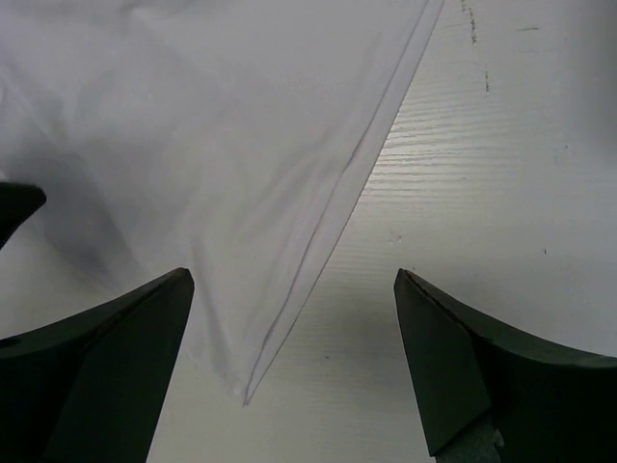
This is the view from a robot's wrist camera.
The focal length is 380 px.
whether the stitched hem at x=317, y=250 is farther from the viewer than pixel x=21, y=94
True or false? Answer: false
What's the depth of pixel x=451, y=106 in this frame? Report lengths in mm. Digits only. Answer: 246
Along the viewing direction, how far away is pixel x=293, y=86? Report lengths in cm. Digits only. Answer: 27.0
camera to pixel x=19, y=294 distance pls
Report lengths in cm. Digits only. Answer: 34.6
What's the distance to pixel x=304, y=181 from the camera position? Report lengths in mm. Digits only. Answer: 272
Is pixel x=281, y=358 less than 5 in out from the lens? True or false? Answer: false
